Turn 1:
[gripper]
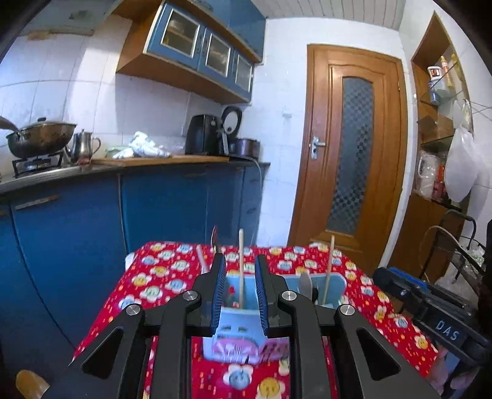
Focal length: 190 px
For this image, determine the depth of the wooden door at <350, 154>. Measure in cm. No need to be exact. I'd say 123 centimeters.
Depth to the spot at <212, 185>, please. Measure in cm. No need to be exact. That's 96 centimeters.
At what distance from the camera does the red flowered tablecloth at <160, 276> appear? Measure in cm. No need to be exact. I'd estimate 35 centimeters.
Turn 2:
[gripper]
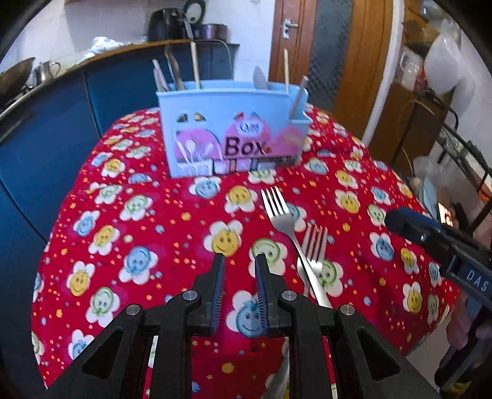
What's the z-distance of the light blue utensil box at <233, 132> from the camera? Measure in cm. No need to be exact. Around 20 centimeters.
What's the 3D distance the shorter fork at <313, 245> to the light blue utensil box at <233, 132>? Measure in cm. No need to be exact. Around 15 centimeters.
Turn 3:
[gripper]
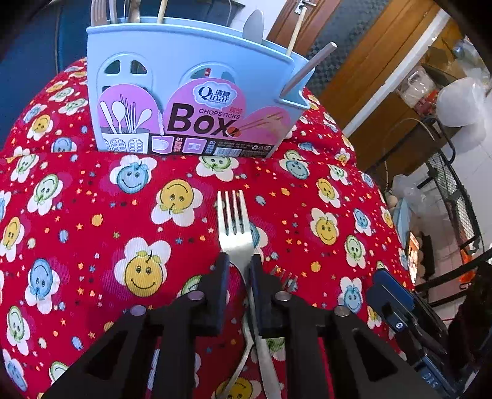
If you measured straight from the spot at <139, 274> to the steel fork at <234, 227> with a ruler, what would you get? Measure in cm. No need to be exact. About 8 centimeters.
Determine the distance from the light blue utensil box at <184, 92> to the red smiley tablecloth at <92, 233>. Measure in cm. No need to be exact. 11 centimeters
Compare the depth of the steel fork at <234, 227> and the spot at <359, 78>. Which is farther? That's the spot at <359, 78>.
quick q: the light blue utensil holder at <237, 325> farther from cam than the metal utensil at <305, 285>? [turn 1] No
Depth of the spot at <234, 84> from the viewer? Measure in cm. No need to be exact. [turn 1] Approximately 121 centimeters.
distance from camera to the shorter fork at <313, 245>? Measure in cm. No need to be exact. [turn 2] Its depth is about 17 centimeters.
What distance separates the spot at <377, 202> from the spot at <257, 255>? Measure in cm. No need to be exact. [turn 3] Roughly 24 centimeters.
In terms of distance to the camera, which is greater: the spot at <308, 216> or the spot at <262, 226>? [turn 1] It's the spot at <262, 226>.
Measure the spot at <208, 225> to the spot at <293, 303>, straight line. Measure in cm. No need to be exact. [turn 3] They're about 8 centimeters apart.
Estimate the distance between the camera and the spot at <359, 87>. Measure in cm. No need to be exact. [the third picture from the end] I'd say 104 centimeters.
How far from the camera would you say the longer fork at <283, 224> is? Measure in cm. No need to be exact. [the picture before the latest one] I'd estimate 19 centimeters.
